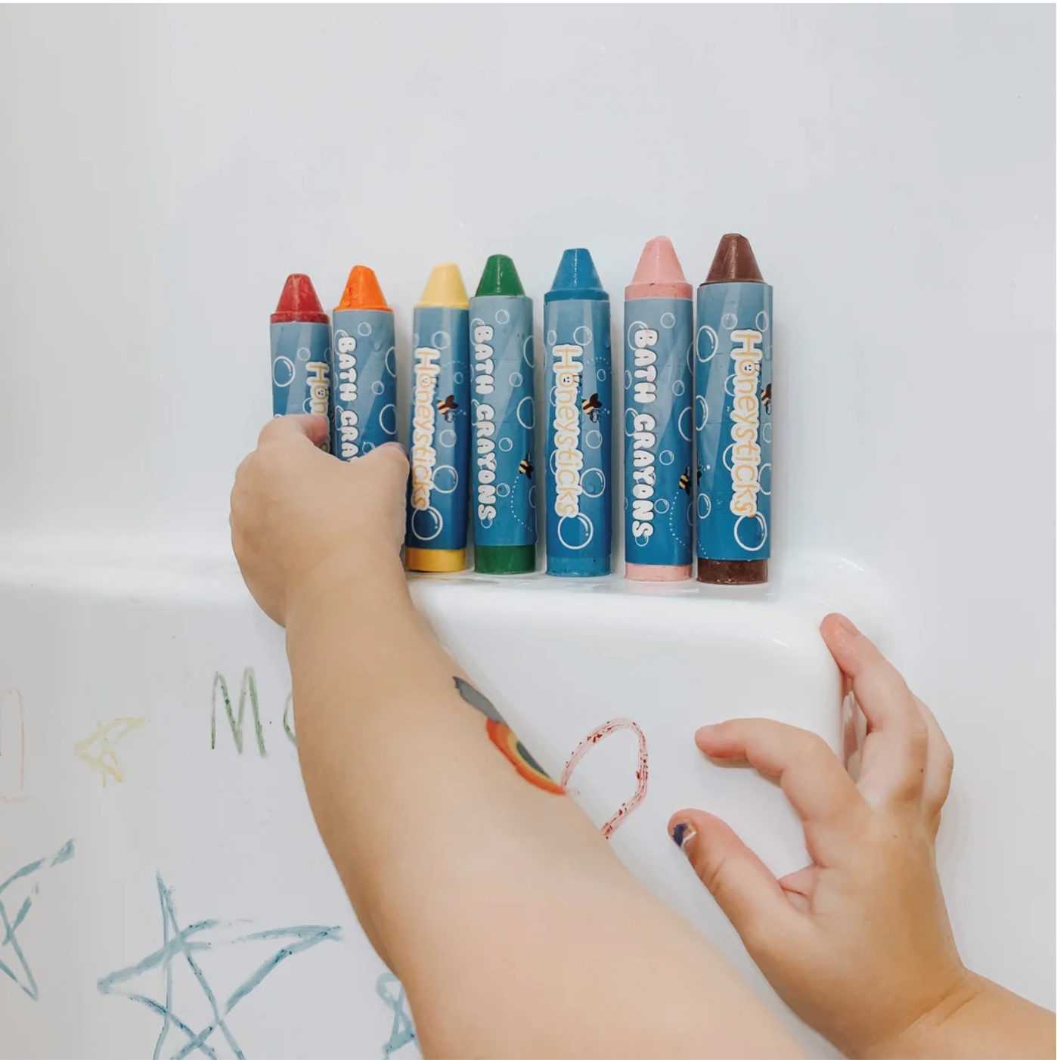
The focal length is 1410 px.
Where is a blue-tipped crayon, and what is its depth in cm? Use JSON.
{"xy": [578, 419], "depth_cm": 40.5}
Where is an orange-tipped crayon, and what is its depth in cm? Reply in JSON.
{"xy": [363, 367], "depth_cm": 42.2}
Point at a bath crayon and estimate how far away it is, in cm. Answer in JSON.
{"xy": [735, 419], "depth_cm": 39.1}
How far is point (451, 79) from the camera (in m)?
0.436
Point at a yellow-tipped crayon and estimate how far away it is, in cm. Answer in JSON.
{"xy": [440, 427], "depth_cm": 41.8}
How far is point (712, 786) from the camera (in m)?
0.370
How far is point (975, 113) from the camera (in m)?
0.397
